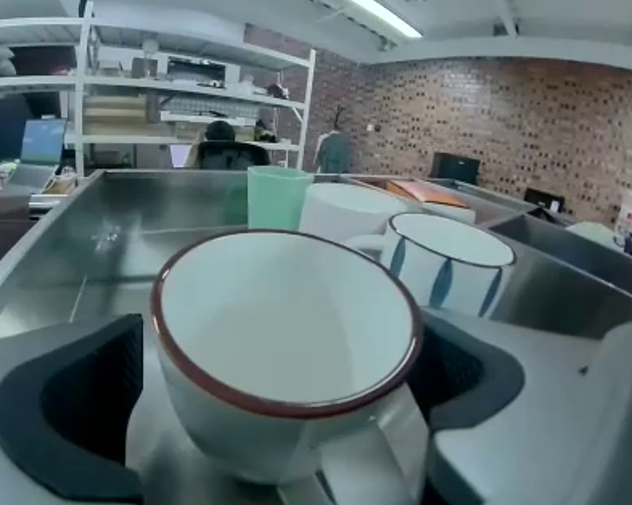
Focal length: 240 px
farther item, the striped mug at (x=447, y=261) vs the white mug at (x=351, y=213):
the white mug
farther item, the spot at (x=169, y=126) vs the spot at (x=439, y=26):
the spot at (x=439, y=26)
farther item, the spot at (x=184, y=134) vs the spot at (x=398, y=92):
the spot at (x=398, y=92)
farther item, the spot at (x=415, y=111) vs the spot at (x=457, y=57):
the spot at (x=415, y=111)
